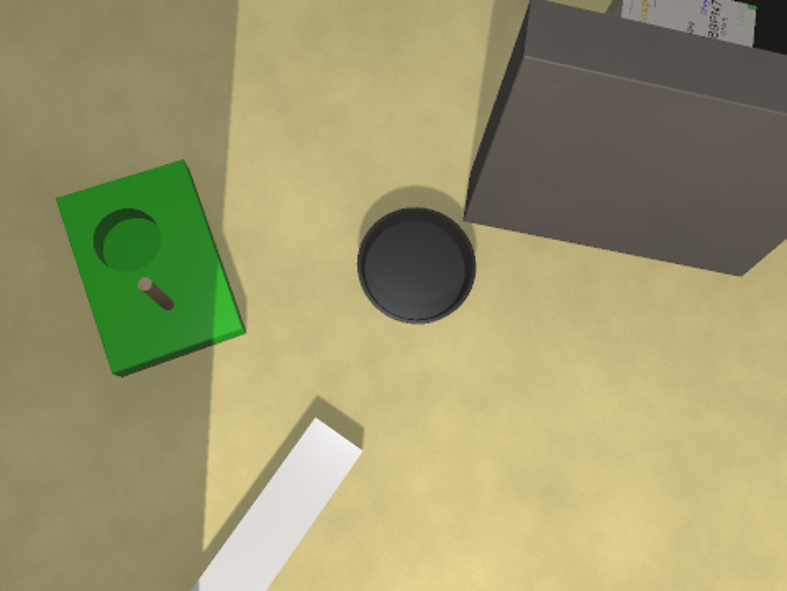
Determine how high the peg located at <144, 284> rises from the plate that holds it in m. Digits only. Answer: 0.05
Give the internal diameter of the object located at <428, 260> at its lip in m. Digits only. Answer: 0.06
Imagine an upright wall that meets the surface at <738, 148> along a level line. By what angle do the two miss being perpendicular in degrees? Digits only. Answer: 78
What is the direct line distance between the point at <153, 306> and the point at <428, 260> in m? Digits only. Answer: 0.13
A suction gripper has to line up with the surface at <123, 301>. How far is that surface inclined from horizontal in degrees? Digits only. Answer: 0
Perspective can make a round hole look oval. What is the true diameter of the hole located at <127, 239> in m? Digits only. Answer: 0.03
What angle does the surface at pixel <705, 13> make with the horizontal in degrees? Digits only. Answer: 0
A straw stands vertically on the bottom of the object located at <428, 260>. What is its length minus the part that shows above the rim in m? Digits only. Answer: 0.01
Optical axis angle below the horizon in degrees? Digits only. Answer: 78
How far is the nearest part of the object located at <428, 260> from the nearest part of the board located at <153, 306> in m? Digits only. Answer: 0.06
